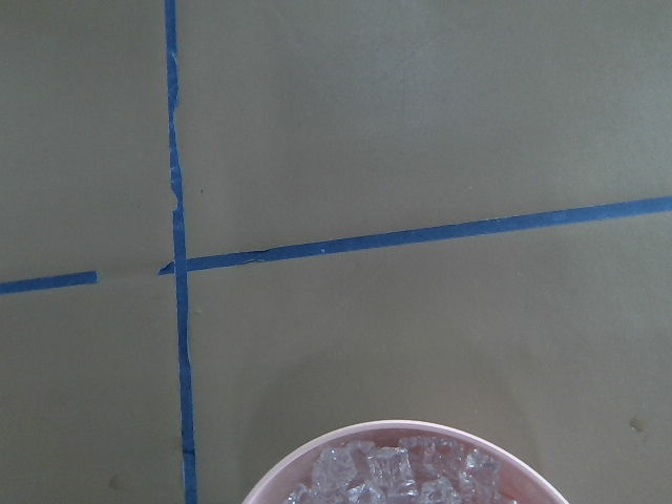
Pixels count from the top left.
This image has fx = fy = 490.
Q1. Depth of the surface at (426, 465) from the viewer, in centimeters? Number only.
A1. 29.1

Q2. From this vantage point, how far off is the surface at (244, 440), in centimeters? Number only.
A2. 35.6

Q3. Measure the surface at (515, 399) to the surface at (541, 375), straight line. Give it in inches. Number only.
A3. 1.0

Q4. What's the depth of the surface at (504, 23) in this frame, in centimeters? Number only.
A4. 36.6

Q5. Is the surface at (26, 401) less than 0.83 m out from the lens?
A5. Yes

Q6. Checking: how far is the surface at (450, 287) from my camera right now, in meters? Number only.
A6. 0.347

